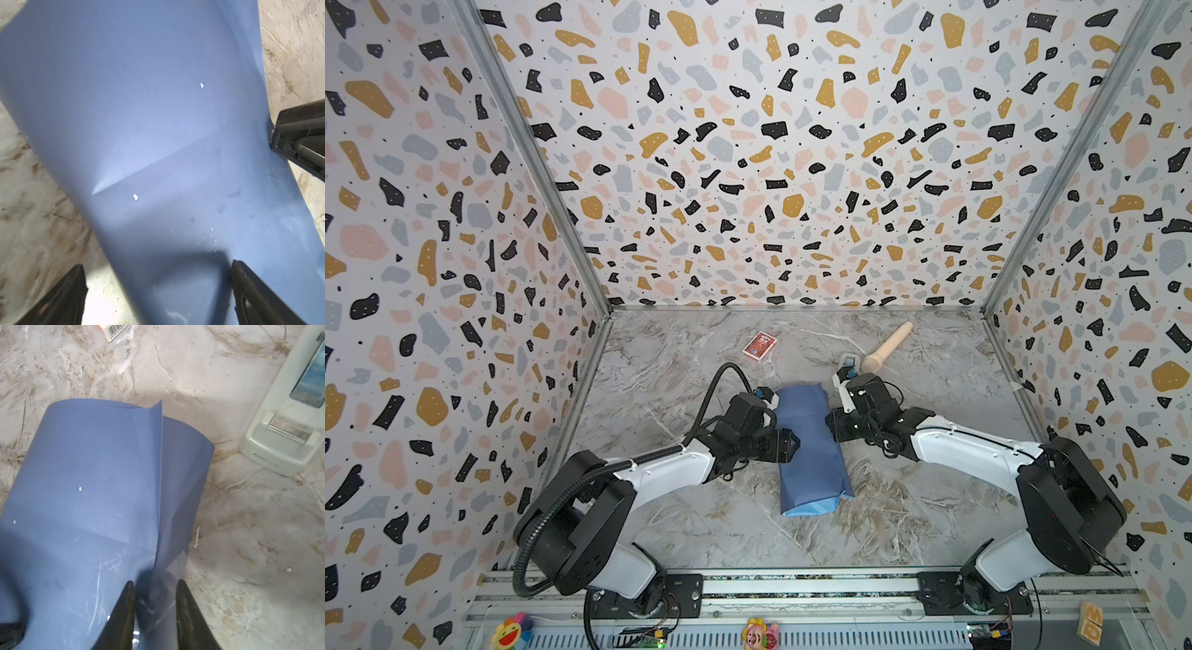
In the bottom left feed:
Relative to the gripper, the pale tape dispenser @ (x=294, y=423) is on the right.
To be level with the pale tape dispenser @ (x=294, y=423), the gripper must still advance 7 centimetres.
